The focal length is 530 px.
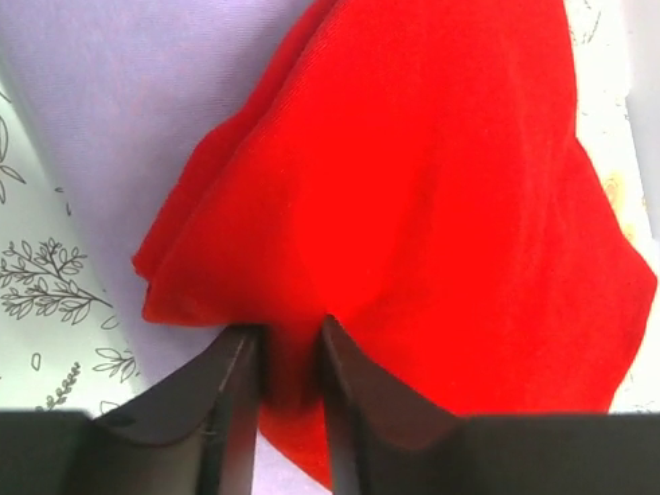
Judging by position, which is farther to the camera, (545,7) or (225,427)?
(545,7)

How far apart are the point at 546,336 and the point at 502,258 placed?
5.7 centimetres

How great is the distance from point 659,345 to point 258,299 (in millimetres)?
408

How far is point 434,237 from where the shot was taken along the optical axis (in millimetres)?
184

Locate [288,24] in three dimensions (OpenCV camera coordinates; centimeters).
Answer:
(-1.3, -6.9, 16.4)

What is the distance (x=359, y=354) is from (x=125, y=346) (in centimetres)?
8.8

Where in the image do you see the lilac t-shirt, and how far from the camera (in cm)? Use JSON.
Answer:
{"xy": [128, 41], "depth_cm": 13.4}

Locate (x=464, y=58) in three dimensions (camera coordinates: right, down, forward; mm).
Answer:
(45, -63, 180)

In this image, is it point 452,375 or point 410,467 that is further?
point 452,375

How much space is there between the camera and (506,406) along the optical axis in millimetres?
226

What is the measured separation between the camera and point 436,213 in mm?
182

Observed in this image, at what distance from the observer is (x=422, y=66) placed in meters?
0.17

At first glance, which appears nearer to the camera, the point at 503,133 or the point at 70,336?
the point at 70,336

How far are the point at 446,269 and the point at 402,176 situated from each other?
39 millimetres

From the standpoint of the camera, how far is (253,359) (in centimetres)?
11.2

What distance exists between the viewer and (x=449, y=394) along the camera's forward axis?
0.671 feet

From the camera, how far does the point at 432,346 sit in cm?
19.3

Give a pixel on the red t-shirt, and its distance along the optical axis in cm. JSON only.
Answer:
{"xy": [436, 188], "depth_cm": 18.1}

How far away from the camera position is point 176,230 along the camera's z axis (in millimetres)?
136
